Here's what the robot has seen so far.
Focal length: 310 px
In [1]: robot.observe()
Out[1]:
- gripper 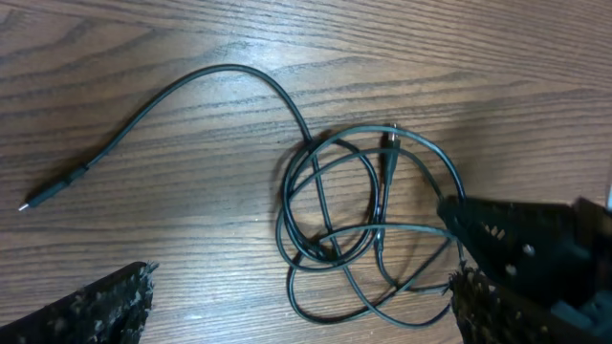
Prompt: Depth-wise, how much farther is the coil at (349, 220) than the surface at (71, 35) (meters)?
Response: 0.093

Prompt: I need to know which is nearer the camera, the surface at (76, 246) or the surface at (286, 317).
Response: surface at (76, 246)

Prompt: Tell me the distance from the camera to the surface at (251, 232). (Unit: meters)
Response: 0.234

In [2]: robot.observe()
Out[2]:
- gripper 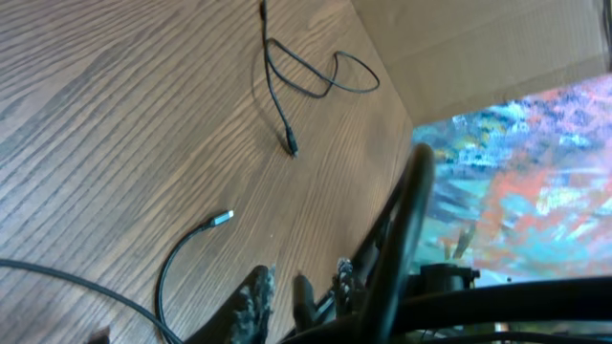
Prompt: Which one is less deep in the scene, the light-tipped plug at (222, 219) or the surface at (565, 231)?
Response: light-tipped plug at (222, 219)

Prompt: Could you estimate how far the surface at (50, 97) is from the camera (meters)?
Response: 0.239

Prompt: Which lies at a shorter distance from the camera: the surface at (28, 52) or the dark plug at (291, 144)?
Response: surface at (28, 52)

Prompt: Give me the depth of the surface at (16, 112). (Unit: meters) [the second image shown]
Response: 0.222

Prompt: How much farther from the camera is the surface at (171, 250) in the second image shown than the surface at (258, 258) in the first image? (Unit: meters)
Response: 0.046

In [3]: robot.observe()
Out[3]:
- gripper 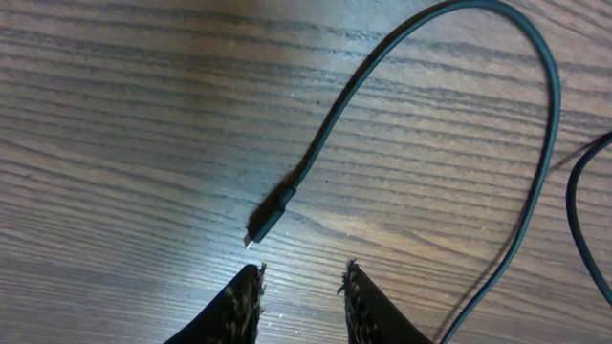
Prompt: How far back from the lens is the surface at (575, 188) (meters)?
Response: 0.179

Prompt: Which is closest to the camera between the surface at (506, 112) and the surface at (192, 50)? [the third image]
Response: surface at (192, 50)

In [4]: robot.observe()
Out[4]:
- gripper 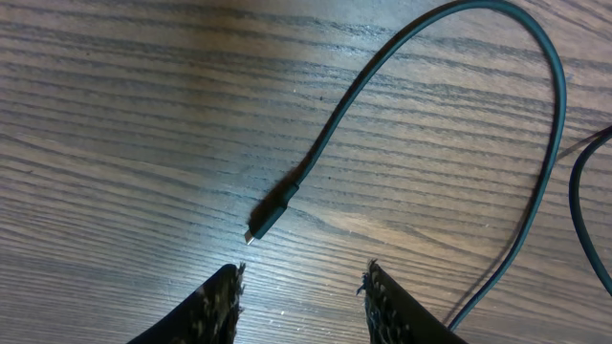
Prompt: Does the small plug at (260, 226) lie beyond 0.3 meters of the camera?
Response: No

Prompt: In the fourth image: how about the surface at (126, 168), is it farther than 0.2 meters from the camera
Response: No

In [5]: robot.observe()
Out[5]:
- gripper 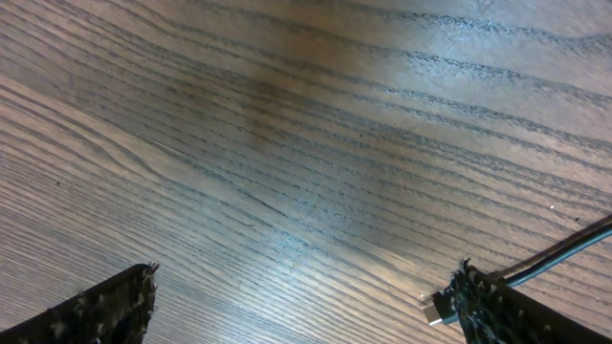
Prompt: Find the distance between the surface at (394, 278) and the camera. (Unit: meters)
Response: 0.154

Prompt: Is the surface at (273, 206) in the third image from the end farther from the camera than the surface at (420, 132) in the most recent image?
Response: Yes

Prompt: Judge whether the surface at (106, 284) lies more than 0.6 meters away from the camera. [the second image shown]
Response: No

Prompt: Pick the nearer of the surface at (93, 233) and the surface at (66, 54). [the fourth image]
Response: surface at (66, 54)

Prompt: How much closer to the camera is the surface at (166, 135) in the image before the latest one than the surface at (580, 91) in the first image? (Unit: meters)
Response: 0.164

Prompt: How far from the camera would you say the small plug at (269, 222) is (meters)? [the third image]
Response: 0.169

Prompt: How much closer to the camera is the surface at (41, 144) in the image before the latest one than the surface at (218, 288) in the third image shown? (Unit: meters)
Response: 0.046

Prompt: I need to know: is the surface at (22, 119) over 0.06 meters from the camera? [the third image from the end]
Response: Yes

